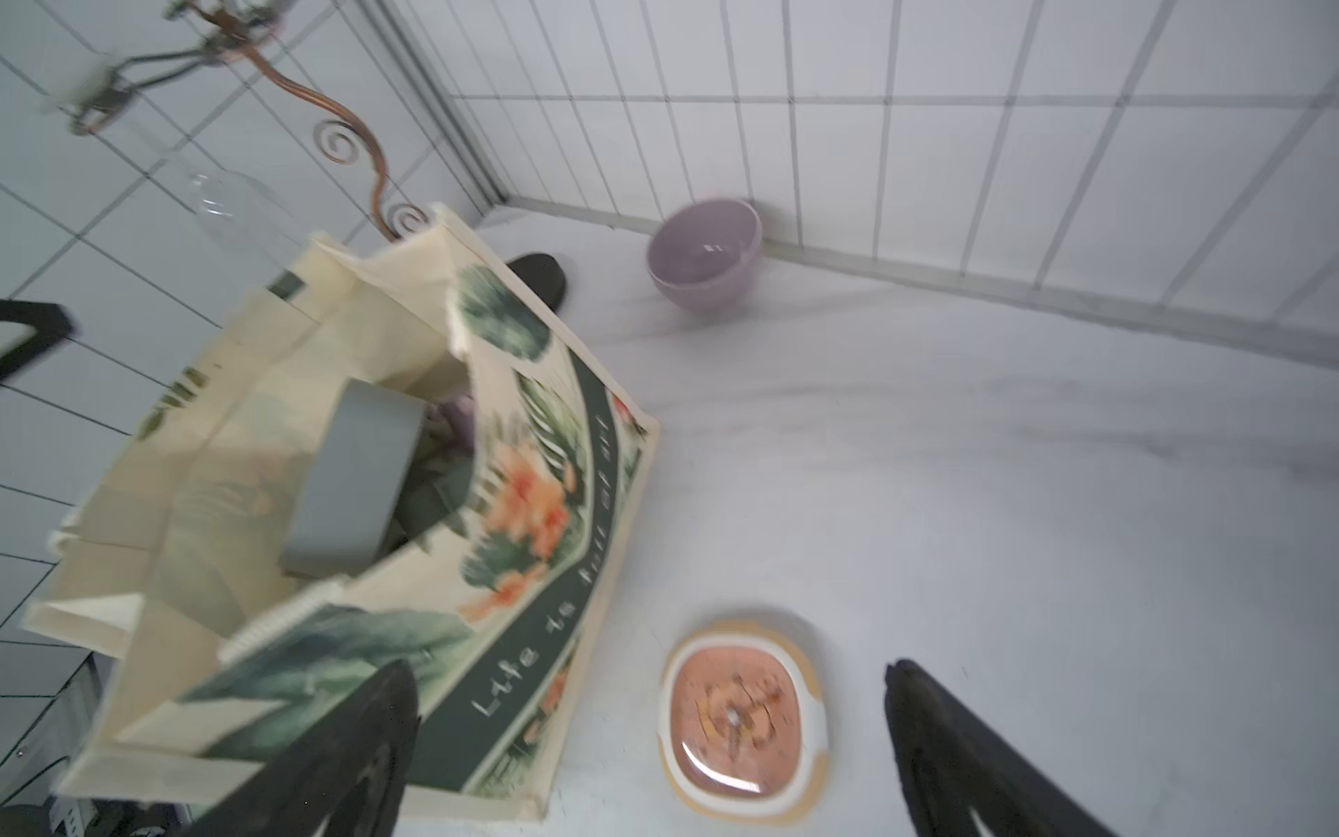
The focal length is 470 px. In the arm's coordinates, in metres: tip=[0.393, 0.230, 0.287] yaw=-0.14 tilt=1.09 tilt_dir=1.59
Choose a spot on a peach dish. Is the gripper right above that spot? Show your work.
Peach dish: at (740, 713)
Where the gripper would land: (768, 736)
Gap right in the picture ≈ -0.016 m
Gap up in the picture ≈ 0.012 m
Picture right, in the arm's axes = (cos(yaw), sin(yaw)) = (cos(-0.14), sin(-0.14)) = (0.990, -0.140)
Picture up, in the arm's axes = (-sin(yaw), cos(yaw)) = (0.140, 0.990)
Move = gap right × picture right + gap up × picture up = -0.016 × (0.990, -0.140) + 0.012 × (0.140, 0.990) = (-0.014, 0.014) m
Goal = tip + move = (0.393, 0.230) + (-0.014, 0.014) = (0.379, 0.244) m
Distance to move = √((-0.014)² + 0.014²) = 0.01980 m
Lined up (within 0.02 m)? 0.01980 < 0.02, so yes
